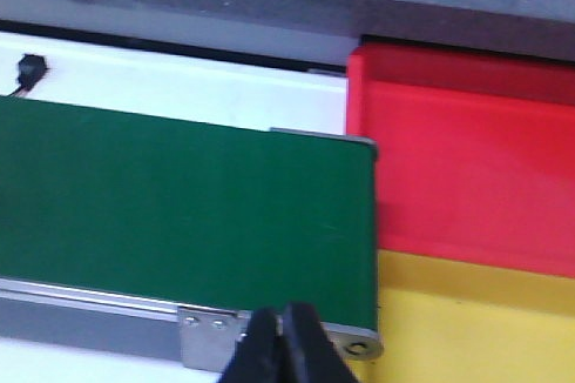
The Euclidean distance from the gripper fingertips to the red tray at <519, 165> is 0.44 m.
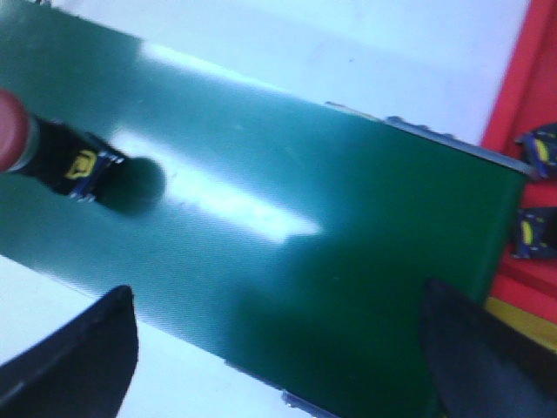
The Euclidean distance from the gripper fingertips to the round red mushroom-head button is 0.14 m.
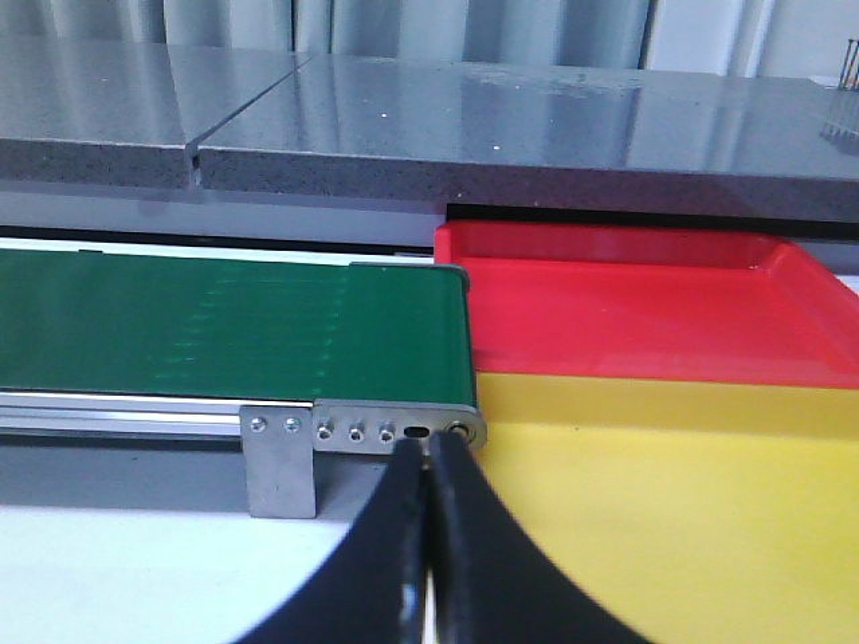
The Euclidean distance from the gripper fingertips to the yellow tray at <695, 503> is 0.28 m.
